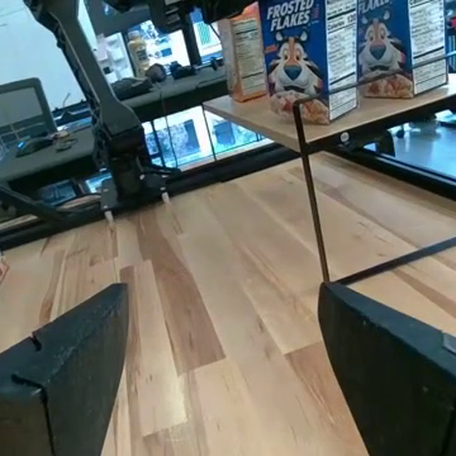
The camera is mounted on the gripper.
### how much sideways and how much vertical for the gripper to target the shelf board @ (373, 108)
[A] right: 15.5 cm, then down: 2.7 cm [B] left: 15.5 cm, then up: 2.7 cm [C] right: 15.5 cm, then up: 2.7 cm [D] left: 15.5 cm, then down: 2.7 cm
[C] right: 15.5 cm, then up: 2.7 cm

### how far forward along the gripper's axis is the shelf board @ (373, 108) relative to the finger tips
[A] 63.3 cm [B] 29.4 cm
[B] 29.4 cm

